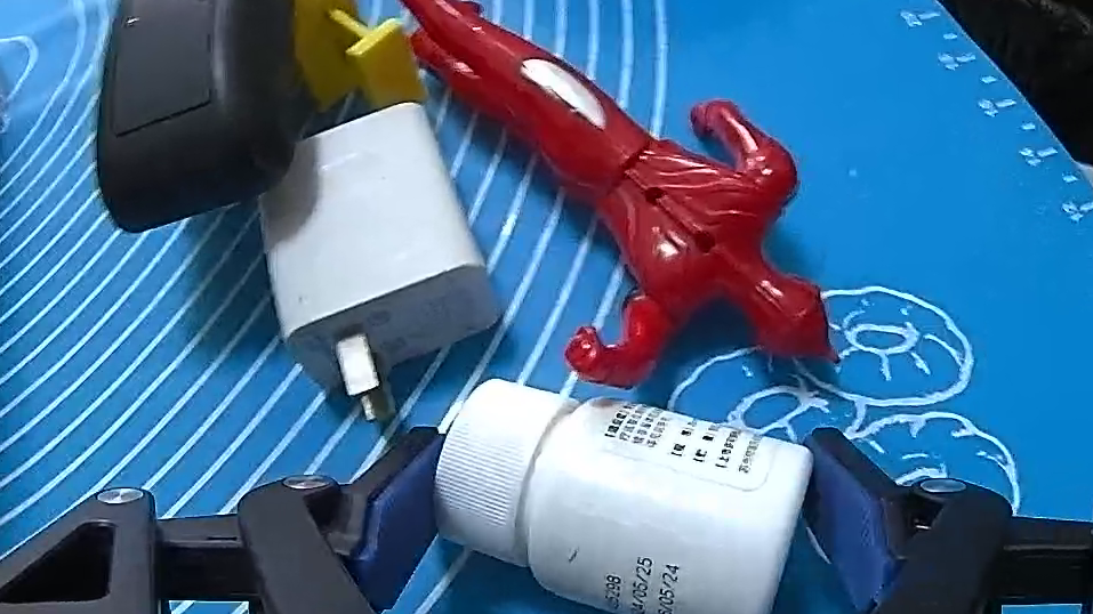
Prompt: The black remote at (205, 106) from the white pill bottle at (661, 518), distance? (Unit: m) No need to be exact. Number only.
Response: 0.12

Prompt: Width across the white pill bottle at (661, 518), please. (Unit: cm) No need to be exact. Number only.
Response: 4

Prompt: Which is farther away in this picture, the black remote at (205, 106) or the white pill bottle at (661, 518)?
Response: black remote

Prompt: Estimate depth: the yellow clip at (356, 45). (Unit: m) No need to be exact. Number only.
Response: 0.20

